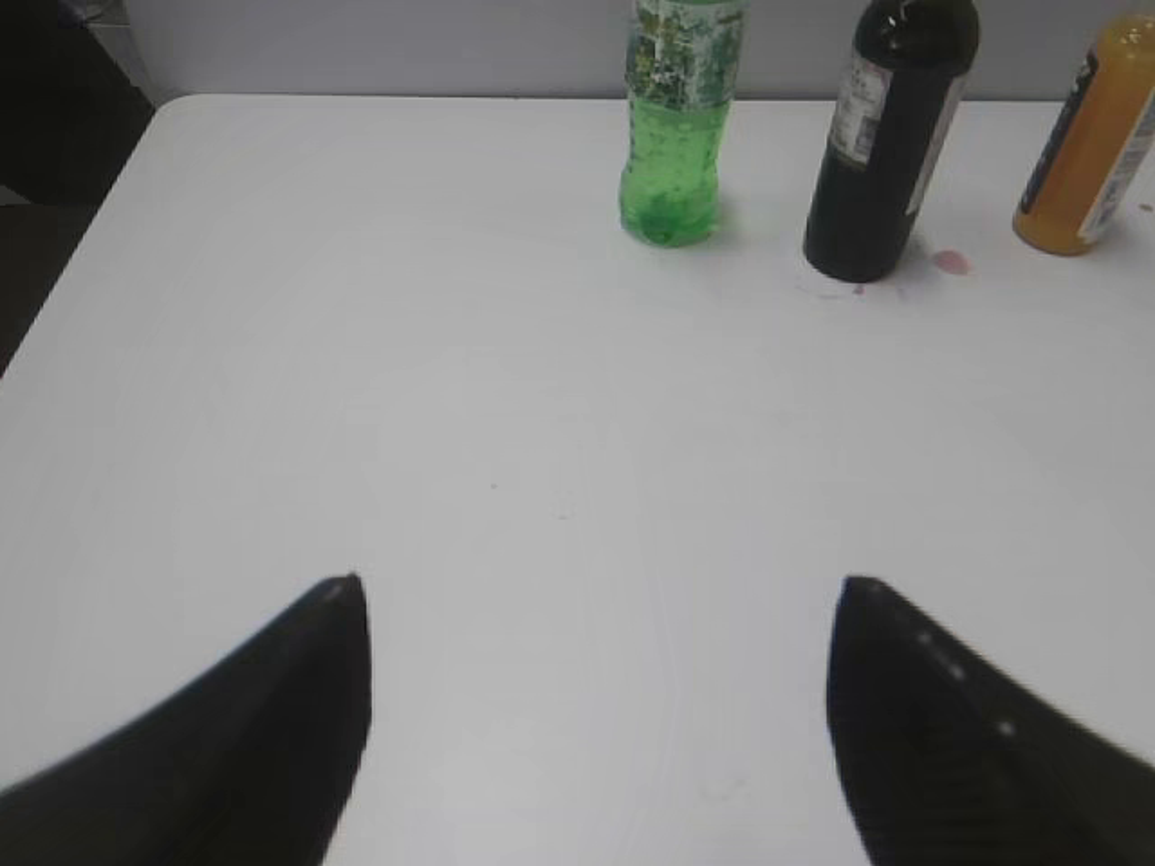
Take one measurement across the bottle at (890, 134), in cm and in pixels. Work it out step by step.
True size ≈ 5.8 cm
Endpoints: (834, 116), (938, 151)
Apparent size = sqrt((938 - 834)^2 + (151 - 116)^2) = 110 px
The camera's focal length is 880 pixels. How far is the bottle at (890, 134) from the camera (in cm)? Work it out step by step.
Distance from the camera = focal length * true size / apparent size = 880 * 5.8 / 110 = 46.4 cm
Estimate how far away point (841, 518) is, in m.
0.413
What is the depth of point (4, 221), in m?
0.603
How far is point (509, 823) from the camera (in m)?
0.320
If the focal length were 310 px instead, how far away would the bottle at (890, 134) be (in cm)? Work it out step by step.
Distance from the camera = focal length * true size / apparent size = 310 * 5.8 / 110 = 16.3 cm
